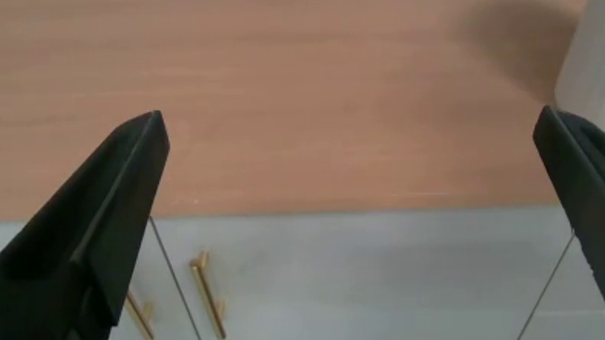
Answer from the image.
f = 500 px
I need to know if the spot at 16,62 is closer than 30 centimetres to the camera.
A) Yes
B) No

B

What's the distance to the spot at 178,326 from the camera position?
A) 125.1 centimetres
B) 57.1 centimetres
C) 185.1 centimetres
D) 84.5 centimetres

B

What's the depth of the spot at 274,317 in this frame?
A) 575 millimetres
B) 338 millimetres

A

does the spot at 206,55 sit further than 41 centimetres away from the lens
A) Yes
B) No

A

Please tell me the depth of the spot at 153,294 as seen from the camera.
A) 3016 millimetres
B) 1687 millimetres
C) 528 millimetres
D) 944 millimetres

C

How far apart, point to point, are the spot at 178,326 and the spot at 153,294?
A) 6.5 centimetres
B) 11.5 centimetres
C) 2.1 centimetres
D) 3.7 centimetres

A

